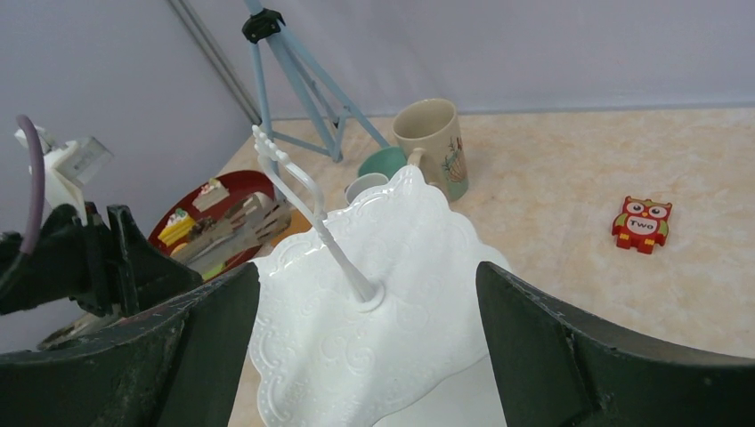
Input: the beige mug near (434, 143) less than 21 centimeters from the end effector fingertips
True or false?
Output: False.
